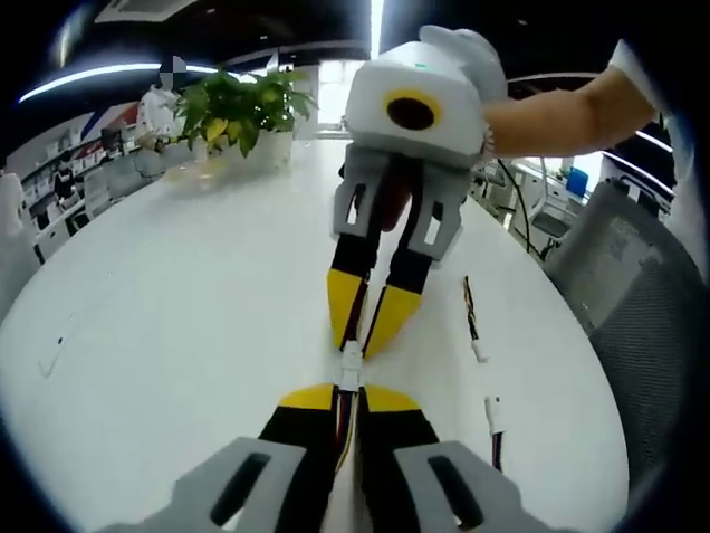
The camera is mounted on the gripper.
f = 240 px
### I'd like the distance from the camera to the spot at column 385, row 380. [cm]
13.1 centimetres

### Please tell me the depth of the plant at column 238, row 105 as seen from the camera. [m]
0.397 metres

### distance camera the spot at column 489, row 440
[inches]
3.6 inches

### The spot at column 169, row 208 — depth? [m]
0.386 metres

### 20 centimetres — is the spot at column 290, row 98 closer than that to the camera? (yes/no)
no

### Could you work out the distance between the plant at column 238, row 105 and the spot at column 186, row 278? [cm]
43.8 centimetres

